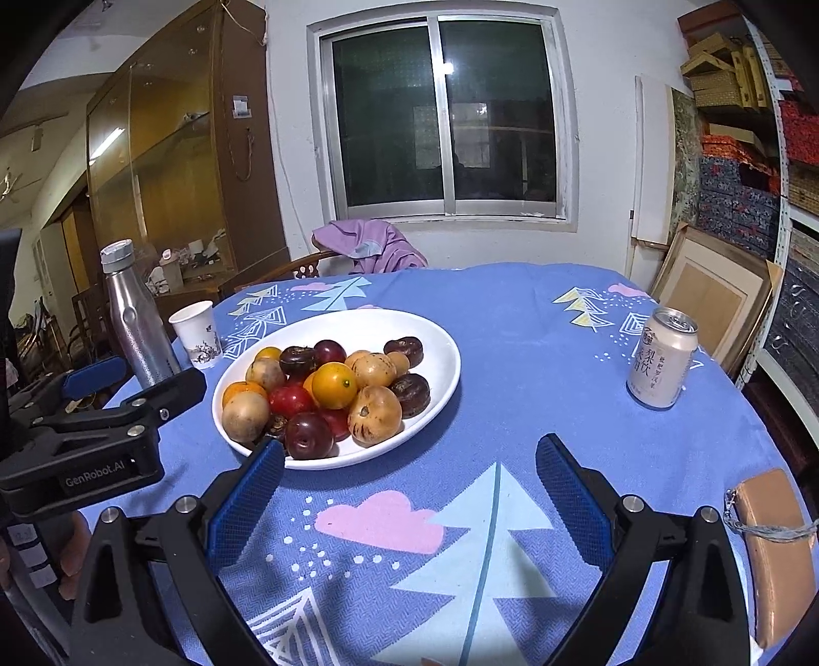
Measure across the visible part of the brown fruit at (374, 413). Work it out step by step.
Actual span ≈ 4.5 cm
Endpoints: (349, 428), (398, 400)
Span in pixels = √((398 - 349)² + (428 - 400)²) = 56 px
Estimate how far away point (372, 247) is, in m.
1.102
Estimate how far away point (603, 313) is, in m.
0.415
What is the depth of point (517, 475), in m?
0.220
